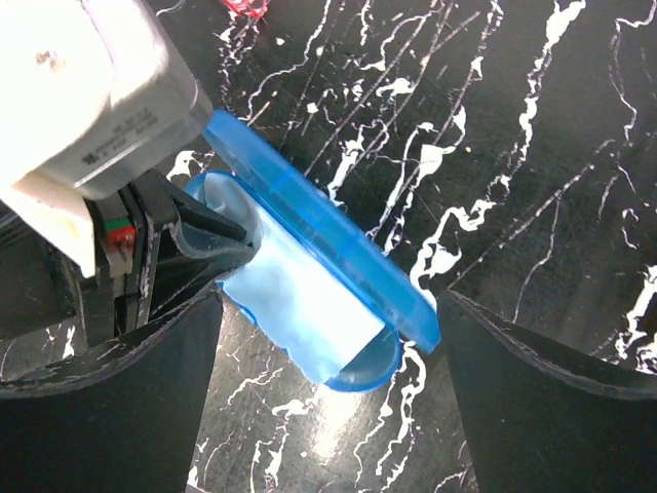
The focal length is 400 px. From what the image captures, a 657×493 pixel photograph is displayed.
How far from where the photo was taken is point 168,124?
0.094 m

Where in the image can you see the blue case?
(329, 262)

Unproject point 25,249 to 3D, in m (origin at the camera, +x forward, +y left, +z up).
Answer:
(0.129, 0.100, 0.001)

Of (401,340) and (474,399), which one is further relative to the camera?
(401,340)

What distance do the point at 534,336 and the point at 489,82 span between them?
0.624ft

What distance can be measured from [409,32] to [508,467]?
0.240 metres

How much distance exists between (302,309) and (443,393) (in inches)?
3.93

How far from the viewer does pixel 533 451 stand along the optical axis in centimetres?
8.0

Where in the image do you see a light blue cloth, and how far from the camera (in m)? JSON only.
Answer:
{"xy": [299, 298], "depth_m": 0.246}

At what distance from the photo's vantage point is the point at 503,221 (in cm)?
23.8

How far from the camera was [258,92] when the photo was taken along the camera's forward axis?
25.7cm

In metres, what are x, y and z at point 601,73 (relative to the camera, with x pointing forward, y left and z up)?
(0.231, -0.156, 0.103)

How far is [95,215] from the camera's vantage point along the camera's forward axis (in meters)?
0.120

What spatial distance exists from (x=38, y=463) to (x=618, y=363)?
0.272 m

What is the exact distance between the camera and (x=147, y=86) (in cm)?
8.3

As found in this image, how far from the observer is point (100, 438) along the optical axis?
0.072 m

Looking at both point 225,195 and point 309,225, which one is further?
point 225,195

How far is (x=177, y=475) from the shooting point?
108 millimetres

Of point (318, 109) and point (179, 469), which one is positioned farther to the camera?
point (318, 109)
